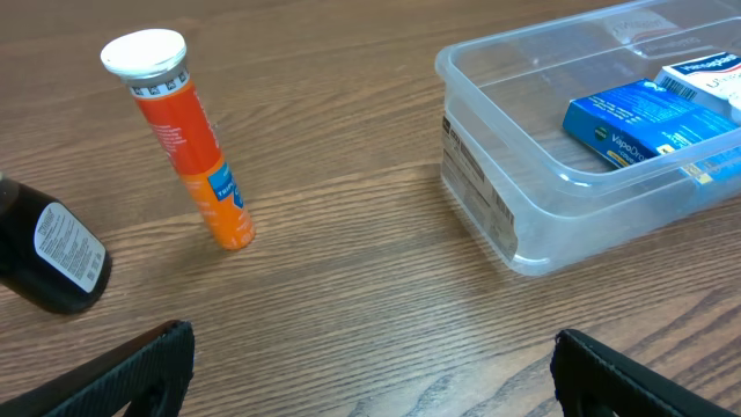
1. What's the fingertip-to-target distance if the target is the blue box at (633,122) in cm? Just the number.
28.8
2. The gripper must shift which way to line up with the white cap at (140,56), left or right?
left
3. In this wrist-cam shot, is the dark bottle at (54,260) right of the fingers? Yes or no?
No.
4. how about the white cap at (140,56), up or down from the gripper axis in the gripper cam?
up
5. How much does the wrist need to advance for the fingertips to be even with the dark bottle at (54,260) in cm? Just the number.
9.9
